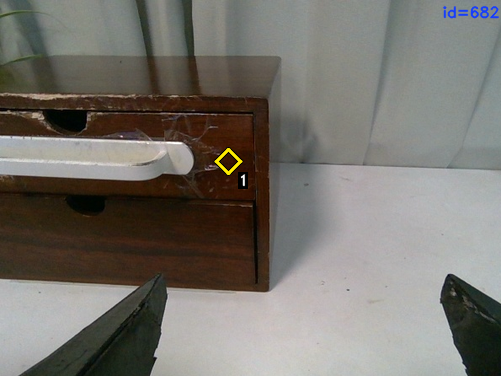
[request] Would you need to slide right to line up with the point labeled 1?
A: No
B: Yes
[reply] A: No
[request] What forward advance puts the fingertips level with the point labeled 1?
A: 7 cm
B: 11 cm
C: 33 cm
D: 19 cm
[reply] D: 19 cm
